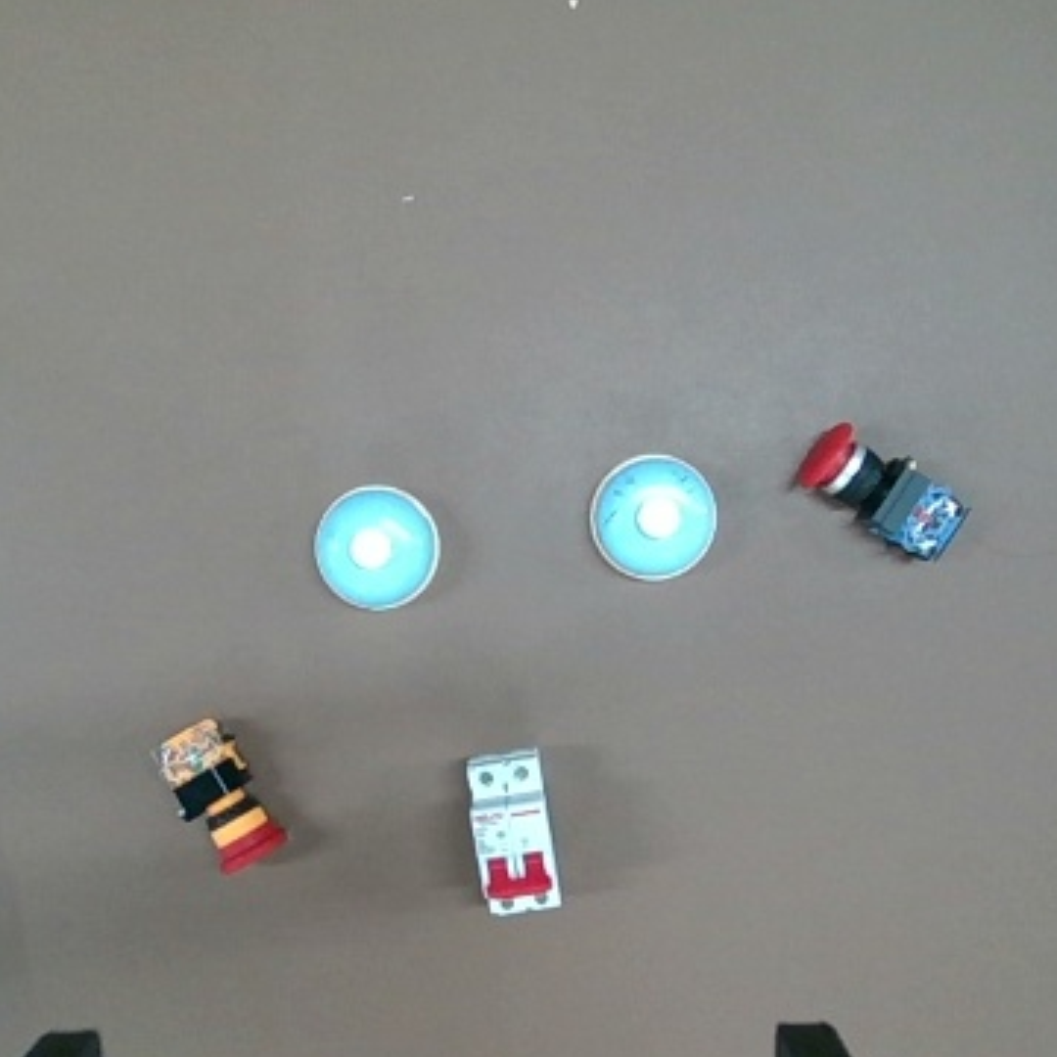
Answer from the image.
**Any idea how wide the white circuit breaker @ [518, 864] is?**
about 38 millimeters

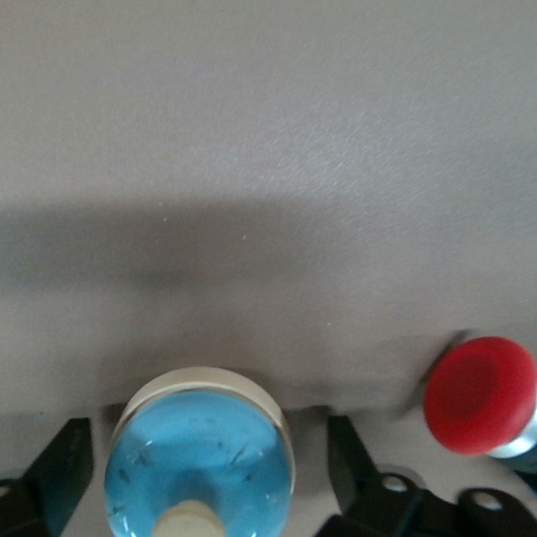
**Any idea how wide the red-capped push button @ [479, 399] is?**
about 31 millimeters

